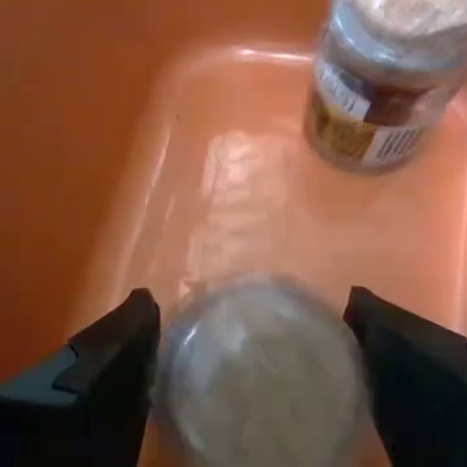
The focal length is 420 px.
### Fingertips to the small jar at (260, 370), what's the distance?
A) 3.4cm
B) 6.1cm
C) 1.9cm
C

